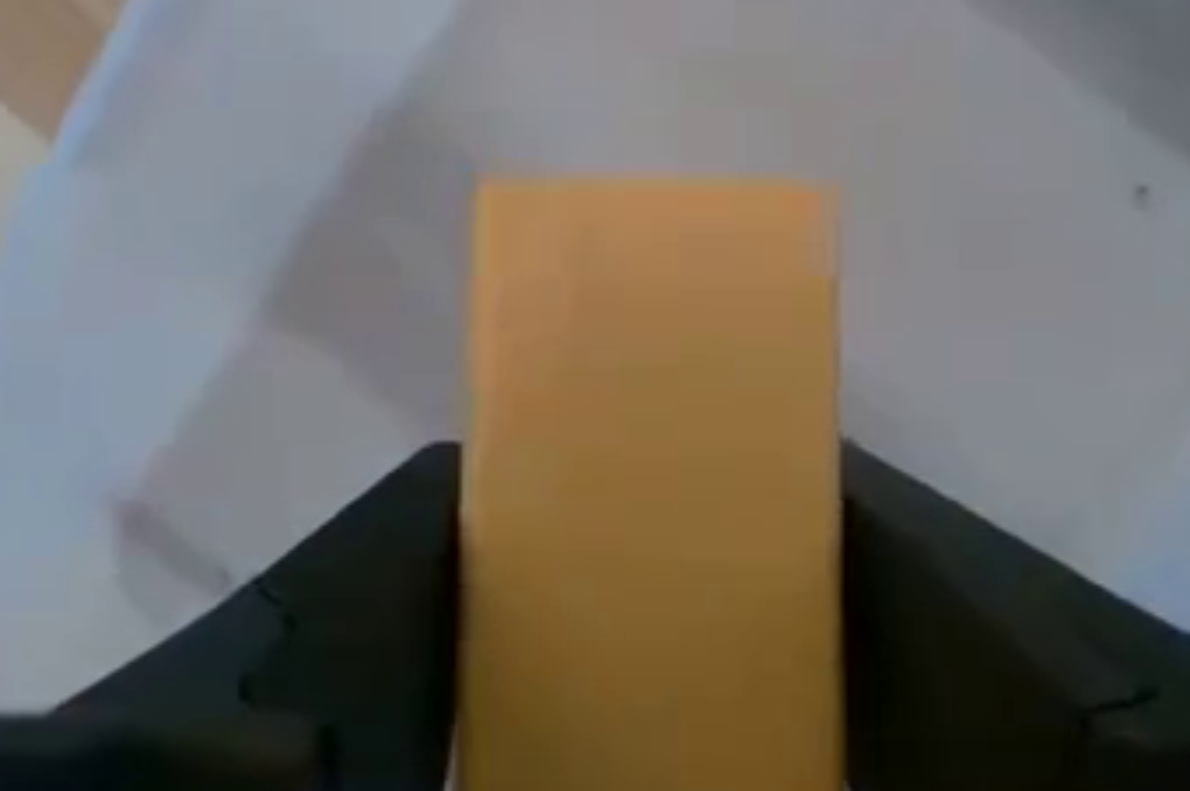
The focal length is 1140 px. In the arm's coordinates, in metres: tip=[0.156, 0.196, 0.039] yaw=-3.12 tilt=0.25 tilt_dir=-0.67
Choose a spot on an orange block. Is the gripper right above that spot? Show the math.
Orange block: at (656, 502)
Going straight down, the gripper lands at: (632, 492)
Gap right in the image: about 0.004 m
Gap up in the image: about 0.008 m
Image right, in the arm's axes = (cos(yaw), sin(yaw)) = (cos(-3.12), sin(-3.12)) = (-1.000, -0.022)
Image up, in the arm's axes = (-sin(yaw), cos(yaw)) = (0.022, -1.000)
Move = gap right * image right + gap up * image up = 0.004 * (-1.000, -0.022) + 0.008 * (0.022, -1.000) = (-0.004, -0.008) m
New position = tip + move = (0.156, 0.196) + (-0.004, -0.008) = (0.152, 0.188) m
Distance to move = sqrt((-0.004)^2 + (-0.008)^2) = 0.009 m
Lined up (within 0.02 m)? 0.009 < 0.02, so yes
